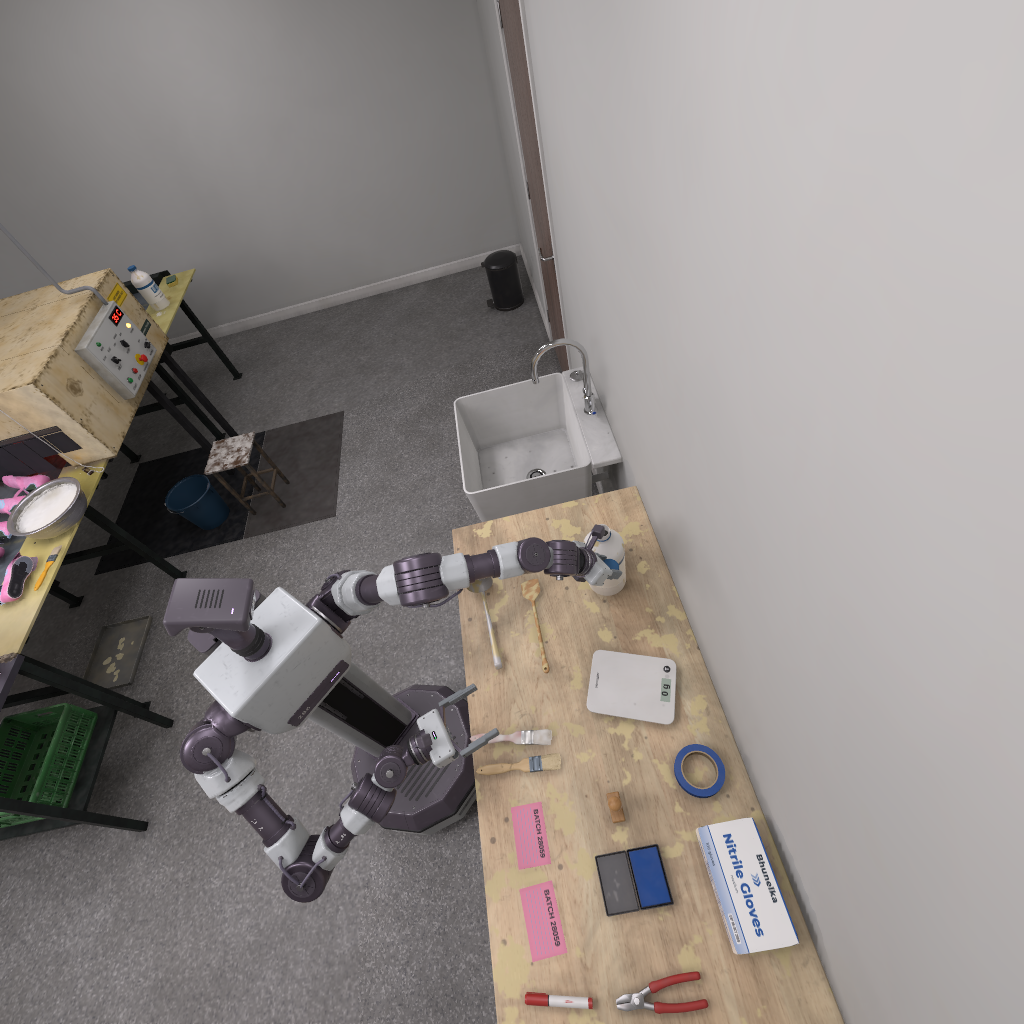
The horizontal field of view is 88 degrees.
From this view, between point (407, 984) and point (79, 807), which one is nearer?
point (407, 984)

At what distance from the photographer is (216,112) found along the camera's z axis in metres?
3.588

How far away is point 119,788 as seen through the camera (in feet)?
8.053

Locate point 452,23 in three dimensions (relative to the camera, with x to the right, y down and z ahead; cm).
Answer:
(-38.5, -316.5, 341.1)

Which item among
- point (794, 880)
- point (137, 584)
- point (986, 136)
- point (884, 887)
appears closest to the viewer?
point (986, 136)

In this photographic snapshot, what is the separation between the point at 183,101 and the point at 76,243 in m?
1.464

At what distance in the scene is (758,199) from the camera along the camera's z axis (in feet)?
1.953

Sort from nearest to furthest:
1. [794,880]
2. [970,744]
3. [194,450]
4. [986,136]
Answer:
[986,136] < [970,744] < [794,880] < [194,450]

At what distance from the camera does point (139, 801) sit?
2.399 meters

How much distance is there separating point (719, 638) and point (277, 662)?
985 millimetres

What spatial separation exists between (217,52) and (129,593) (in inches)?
135.92

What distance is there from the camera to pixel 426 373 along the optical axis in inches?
152.93

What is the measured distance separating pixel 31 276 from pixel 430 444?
145.86 inches

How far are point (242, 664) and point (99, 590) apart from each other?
284.9cm

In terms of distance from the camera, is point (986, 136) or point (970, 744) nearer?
point (986, 136)

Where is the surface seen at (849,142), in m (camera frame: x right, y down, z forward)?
(0.279, -0.306, 0.435)

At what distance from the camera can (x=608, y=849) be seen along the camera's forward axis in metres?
1.193

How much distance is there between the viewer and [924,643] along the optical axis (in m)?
0.492

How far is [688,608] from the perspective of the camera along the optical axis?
1.449 m

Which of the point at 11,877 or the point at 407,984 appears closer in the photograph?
the point at 407,984

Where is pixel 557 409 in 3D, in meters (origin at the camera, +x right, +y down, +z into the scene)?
(0.208, -0.470, 2.412)

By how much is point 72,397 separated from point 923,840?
10.393 ft

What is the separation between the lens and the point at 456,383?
3.745 m
